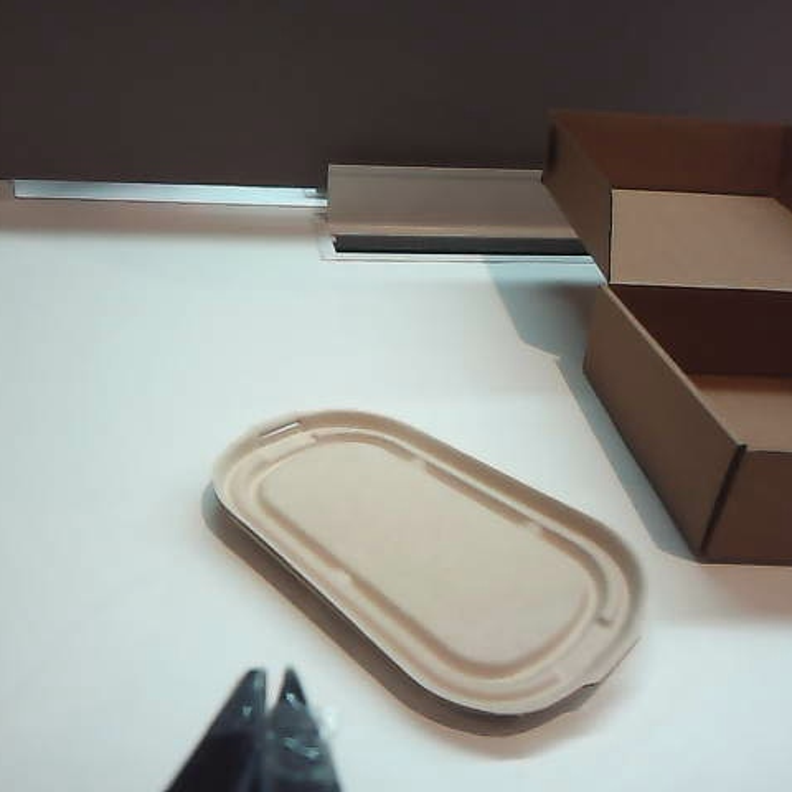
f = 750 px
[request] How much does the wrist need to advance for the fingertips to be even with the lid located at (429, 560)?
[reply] 185 mm
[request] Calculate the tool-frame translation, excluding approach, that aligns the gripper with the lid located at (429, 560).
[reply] Right: 44 mm and down: 139 mm
